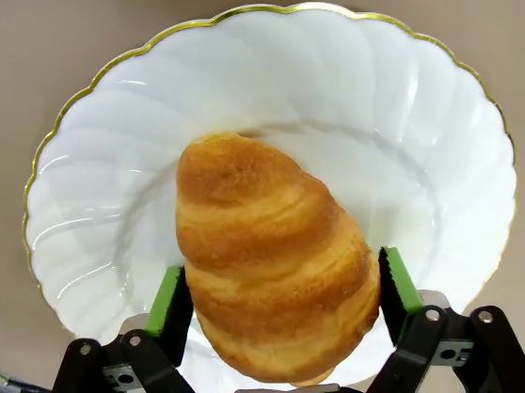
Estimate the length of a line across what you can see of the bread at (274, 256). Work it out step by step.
True size: about 6.1 cm
Endpoints: (186, 276), (364, 237)
Size in the image = sqrt((364 - 186)^2 + (276 - 237)^2) = 182 px
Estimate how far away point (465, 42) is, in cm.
10.5
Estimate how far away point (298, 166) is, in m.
0.106
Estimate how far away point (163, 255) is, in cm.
13.2
